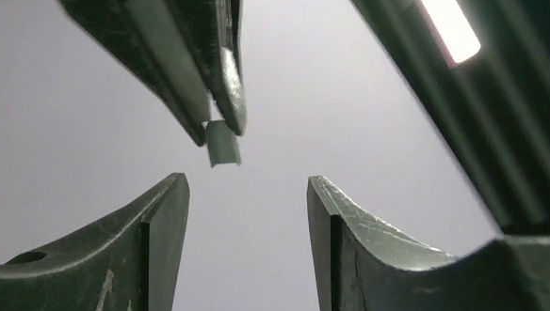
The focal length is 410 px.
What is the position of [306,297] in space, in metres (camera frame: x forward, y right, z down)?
(0.606, 0.045, 0.206)

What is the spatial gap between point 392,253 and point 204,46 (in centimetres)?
9.9

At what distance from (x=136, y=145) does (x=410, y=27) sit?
1.761 m

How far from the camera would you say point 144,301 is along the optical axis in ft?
0.311

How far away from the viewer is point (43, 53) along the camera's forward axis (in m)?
0.668

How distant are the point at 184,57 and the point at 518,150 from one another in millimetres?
1950

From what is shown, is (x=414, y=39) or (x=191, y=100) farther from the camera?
(x=414, y=39)

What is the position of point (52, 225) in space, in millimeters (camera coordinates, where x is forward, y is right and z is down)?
(583, -322, 100)

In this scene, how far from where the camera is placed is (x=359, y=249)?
0.078 m

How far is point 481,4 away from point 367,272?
75.05 inches

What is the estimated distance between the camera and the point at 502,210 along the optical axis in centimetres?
187.0

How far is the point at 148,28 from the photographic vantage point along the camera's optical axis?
0.151 m

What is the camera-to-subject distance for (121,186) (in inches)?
25.31

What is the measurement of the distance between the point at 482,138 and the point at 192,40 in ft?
6.506

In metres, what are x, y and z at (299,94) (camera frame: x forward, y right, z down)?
(0.745, 0.045, -0.112)

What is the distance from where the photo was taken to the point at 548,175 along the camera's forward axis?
1.700 metres

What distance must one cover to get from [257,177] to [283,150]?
0.067 m

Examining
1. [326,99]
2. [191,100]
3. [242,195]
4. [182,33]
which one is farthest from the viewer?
[326,99]

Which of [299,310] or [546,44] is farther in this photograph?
[546,44]

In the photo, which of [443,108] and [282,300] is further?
[443,108]

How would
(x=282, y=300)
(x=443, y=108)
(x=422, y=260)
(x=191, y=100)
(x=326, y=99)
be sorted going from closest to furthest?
(x=422, y=260) < (x=191, y=100) < (x=282, y=300) < (x=326, y=99) < (x=443, y=108)

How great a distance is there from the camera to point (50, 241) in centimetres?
57.5

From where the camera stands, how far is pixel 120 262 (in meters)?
0.079
